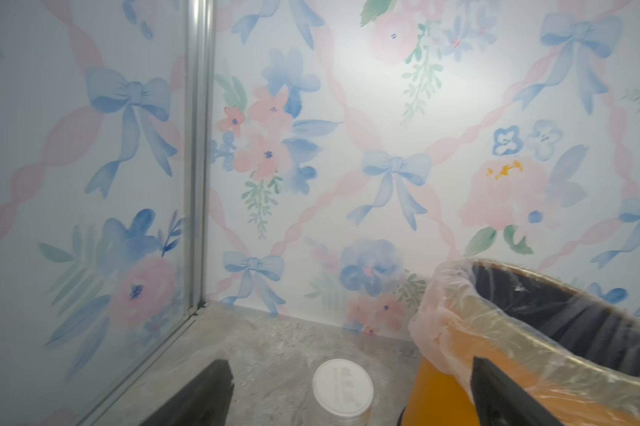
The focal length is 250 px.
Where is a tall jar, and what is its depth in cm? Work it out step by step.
Position in the image: (341, 394)
Edge pixels: (307, 399), (370, 410)
Size in the image = sqrt((370 - 307)^2 + (410 - 399)^2) = 64 px
Physical size ≈ 6.0 cm
Distance from the camera = focal length * physical size / size in the image = 250 * 6.0 / 64 = 23.4 cm
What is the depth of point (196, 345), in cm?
46.1
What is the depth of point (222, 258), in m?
0.596
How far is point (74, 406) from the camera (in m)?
0.355
